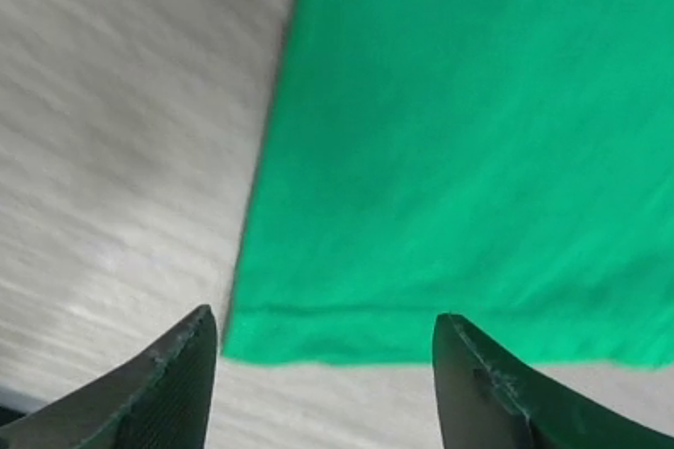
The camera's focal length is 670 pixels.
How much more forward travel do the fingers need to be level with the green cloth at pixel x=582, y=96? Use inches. Estimated 2.4 in.
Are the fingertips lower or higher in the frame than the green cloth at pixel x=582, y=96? In the frame, the fingertips appear lower than the green cloth at pixel x=582, y=96.
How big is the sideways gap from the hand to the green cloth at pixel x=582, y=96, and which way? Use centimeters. Approximately 6.7 cm to the right.
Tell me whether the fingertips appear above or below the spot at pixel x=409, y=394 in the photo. The fingertips appear above the spot at pixel x=409, y=394 in the photo.
